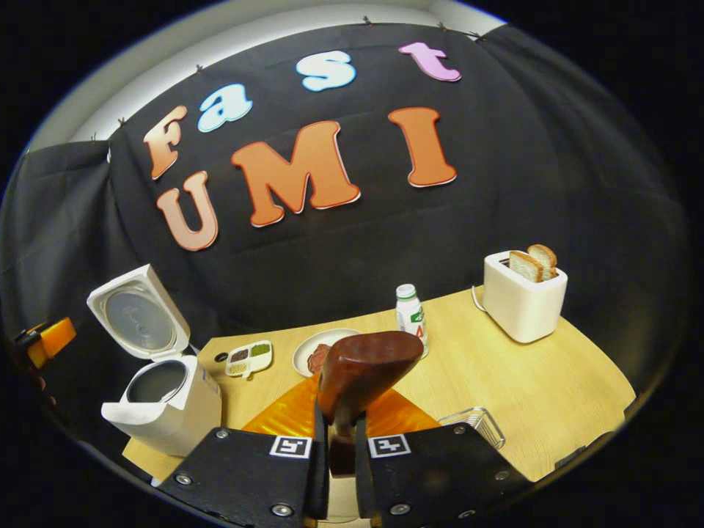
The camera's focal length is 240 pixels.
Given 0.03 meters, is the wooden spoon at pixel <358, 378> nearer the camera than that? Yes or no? No
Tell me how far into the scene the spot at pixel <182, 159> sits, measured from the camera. 0.647 meters
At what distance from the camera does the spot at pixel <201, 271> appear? 0.832 meters
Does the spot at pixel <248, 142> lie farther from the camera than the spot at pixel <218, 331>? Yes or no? No
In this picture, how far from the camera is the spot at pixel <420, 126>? 0.594 meters
